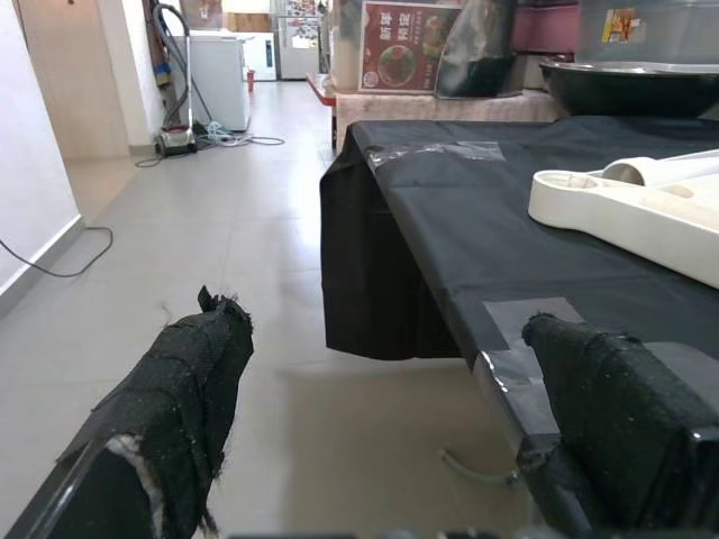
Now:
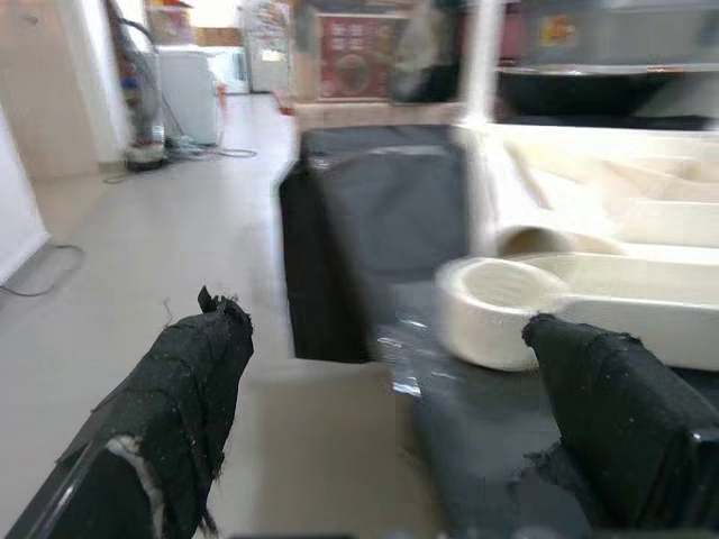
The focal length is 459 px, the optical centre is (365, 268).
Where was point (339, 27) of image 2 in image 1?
[387, 16]
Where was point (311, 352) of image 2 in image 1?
[345, 345]
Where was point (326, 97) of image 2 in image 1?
[368, 88]
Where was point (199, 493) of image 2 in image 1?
on the gripper
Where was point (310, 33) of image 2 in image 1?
[355, 21]
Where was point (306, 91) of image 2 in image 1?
[347, 81]
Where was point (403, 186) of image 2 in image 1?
[470, 189]
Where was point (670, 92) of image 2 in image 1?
out of view
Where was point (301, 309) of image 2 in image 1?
[336, 306]
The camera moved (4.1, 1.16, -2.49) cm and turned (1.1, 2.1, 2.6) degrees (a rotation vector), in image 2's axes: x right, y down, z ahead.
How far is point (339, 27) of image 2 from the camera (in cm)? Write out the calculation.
Same point in image 1: (387, 16)
Lens distortion: small
Without the rotation = (387, 16) rotated by (-1.1, -2.1, -2.6) degrees = (359, 27)
Disparity in x = 359 − 339 = 20 px
Pixels from centre = 359 − 365 = -6 px
Depth = (focal length × move right − pixels from centre × move ahead) ÷ disparity = (459 × 4.1 − (-6) × (-2.49)) ÷ 20 = (1881.9 − 14.94) ÷ 20 = 1866.96 ÷ 20 = 93.3 cm
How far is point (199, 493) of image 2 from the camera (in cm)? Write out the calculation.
Same point in image 1: it moves with the camera, so can't triangulate
Depth ≈ 7.3 cm
